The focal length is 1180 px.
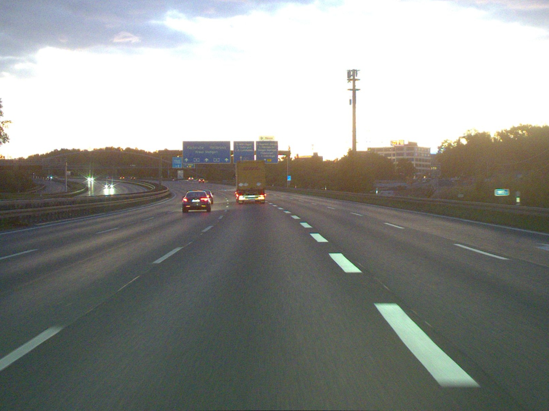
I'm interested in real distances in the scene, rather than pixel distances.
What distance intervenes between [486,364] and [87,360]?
358 cm

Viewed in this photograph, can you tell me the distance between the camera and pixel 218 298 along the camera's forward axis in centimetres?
1664

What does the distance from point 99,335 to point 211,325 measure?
59.6 inches

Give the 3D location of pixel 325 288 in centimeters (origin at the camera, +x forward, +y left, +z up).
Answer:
(1803, -79, -127)

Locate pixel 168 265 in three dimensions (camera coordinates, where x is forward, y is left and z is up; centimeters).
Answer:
(2405, 216, -122)

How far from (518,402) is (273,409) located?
1788 mm

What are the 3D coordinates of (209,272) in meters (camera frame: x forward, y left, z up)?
(21.68, 1.21, -1.23)

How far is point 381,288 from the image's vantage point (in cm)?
1820

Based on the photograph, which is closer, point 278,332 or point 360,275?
point 278,332

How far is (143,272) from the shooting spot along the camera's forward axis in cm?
2164

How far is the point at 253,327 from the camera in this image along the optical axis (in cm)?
1317

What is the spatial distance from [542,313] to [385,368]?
195 inches

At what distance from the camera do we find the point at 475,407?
844 cm

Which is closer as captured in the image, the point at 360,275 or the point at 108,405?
the point at 108,405

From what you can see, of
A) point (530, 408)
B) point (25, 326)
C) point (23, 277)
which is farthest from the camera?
point (23, 277)

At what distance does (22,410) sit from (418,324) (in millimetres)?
6152

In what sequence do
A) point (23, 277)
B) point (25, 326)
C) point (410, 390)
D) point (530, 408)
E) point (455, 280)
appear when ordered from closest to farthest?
point (530, 408), point (410, 390), point (25, 326), point (455, 280), point (23, 277)

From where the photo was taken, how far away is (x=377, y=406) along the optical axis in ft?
27.6

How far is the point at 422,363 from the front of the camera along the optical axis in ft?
34.3

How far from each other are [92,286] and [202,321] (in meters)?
5.31

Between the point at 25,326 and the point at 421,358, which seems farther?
the point at 25,326

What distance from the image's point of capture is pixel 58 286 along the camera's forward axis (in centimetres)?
1884

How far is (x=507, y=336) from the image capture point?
40.2 ft
